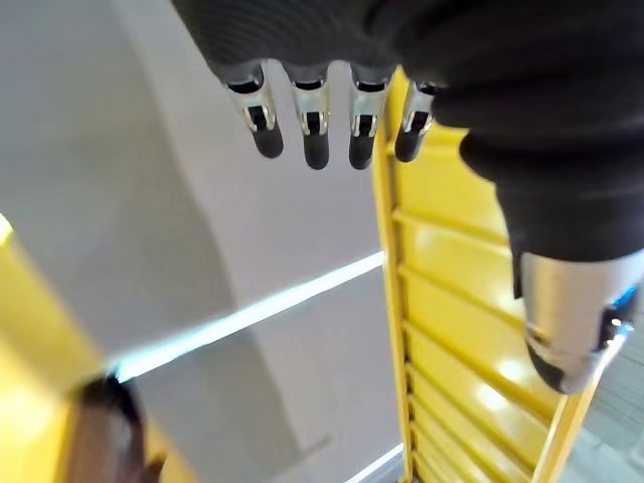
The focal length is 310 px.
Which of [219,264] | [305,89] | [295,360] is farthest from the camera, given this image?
[295,360]

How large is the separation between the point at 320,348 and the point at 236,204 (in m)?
0.522

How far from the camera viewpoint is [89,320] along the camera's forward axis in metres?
0.652

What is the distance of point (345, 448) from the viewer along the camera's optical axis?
1.176 m

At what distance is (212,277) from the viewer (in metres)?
0.758

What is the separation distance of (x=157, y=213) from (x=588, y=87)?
73.8 centimetres

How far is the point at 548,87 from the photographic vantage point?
0.048m

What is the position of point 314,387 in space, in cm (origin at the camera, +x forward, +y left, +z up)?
(102.4, 4.2, -41.7)

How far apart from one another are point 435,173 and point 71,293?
2.340ft

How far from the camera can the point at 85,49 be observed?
54.4 centimetres

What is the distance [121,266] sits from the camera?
657 millimetres

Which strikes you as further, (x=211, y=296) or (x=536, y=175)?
(x=211, y=296)

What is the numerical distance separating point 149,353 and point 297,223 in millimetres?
469

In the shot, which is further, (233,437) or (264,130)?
(233,437)

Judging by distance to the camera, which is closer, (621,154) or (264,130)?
(621,154)

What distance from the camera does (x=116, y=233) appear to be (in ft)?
2.096

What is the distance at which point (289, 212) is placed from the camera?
0.808 metres

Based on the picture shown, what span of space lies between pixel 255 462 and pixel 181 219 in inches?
30.51

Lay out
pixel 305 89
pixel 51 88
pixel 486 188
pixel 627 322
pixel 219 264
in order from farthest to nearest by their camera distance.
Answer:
pixel 219 264 > pixel 51 88 > pixel 486 188 > pixel 305 89 > pixel 627 322

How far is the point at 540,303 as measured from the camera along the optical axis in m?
0.128

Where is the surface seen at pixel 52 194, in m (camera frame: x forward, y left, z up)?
(0.572, 0.501, 0.121)

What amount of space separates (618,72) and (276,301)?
0.852m

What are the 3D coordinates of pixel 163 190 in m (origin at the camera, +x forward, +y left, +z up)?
(0.657, 0.343, 0.147)
